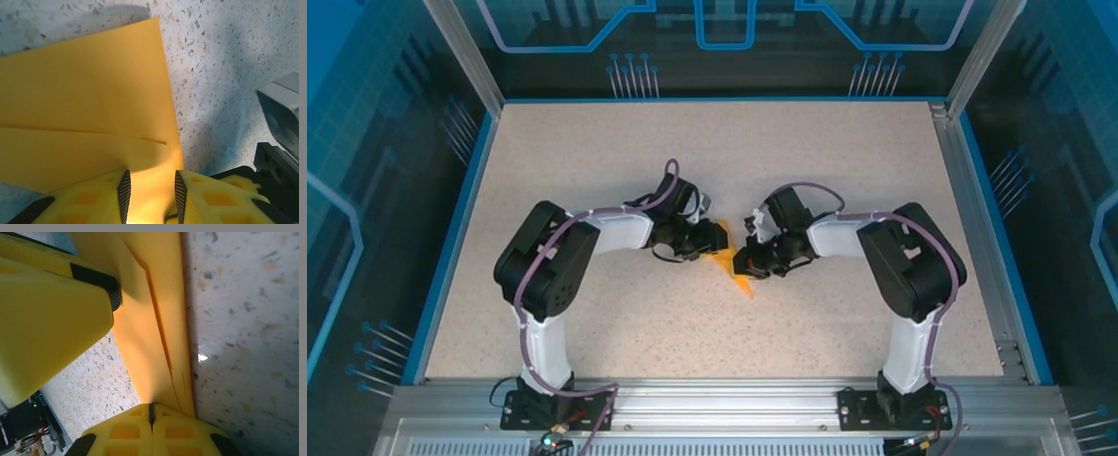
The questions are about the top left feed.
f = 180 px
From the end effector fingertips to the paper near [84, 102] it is 5 centimetres.
